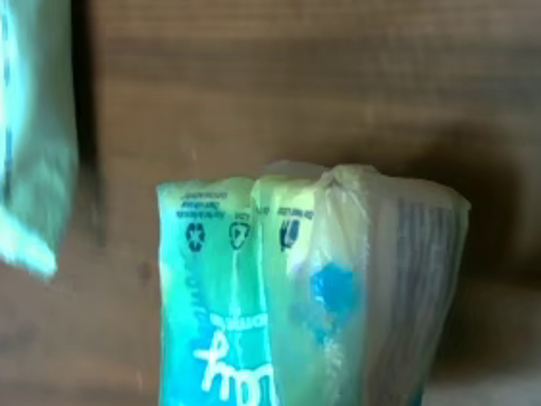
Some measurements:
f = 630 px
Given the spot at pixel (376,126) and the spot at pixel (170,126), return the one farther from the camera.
the spot at pixel (170,126)
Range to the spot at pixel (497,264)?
roughly 11.3 cm
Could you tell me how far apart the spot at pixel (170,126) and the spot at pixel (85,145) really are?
roughly 3.2 cm
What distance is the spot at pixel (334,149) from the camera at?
roughly 12.8 cm
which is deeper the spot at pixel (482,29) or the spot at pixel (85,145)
the spot at pixel (85,145)
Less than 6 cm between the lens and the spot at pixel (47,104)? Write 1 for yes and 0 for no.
0
